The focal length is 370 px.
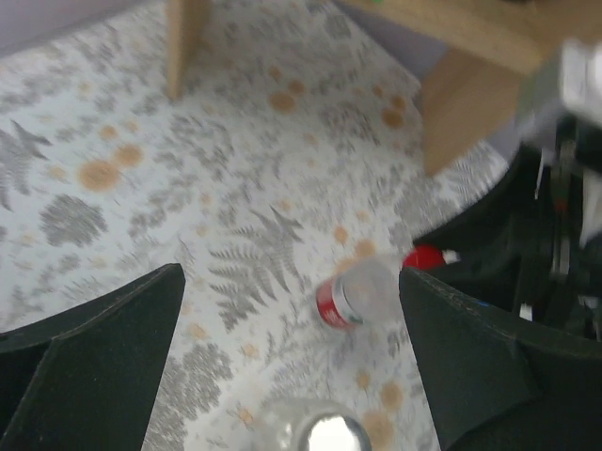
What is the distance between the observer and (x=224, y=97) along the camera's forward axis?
1.638 feet

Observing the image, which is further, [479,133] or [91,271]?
[479,133]

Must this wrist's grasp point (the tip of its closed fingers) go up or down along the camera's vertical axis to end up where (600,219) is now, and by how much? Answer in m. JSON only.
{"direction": "up", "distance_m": 0.023}

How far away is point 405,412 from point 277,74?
18.88 inches

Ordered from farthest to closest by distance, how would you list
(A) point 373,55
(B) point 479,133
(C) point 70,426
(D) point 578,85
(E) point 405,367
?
(A) point 373,55 > (B) point 479,133 > (E) point 405,367 > (D) point 578,85 > (C) point 70,426

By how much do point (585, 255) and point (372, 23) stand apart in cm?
61.3

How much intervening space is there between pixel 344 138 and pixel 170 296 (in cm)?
44.7

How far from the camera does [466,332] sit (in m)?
0.092

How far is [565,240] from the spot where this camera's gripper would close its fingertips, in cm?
13.2

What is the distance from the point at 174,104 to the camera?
47.1cm

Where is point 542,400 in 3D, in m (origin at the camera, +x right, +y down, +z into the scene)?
(0.043, 0.030, 0.064)

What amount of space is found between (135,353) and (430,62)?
67.0 cm

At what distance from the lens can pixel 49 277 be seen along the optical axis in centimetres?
35.3

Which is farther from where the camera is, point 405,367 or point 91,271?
point 405,367

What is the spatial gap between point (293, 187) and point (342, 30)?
33.7 cm

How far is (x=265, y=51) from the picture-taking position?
1.824 feet

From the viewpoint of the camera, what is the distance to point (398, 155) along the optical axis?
1.833 feet

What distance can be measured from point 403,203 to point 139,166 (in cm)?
35.2

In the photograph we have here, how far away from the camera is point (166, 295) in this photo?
132mm

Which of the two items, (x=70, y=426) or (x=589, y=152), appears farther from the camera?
(x=589, y=152)

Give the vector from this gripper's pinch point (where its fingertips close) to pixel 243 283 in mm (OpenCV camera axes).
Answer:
(-55, 42, 261)

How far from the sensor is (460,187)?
57.4 centimetres

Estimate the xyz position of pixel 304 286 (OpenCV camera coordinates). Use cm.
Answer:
(1.2, 6.7, 43.1)

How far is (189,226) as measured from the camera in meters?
0.416

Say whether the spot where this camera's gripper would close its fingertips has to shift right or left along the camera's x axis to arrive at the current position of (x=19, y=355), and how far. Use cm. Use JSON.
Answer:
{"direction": "left", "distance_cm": 4.6}

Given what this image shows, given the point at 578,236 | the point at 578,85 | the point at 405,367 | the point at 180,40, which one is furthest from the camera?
the point at 405,367

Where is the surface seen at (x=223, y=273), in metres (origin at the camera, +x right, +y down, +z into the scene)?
(-0.077, 0.050, 0.408)
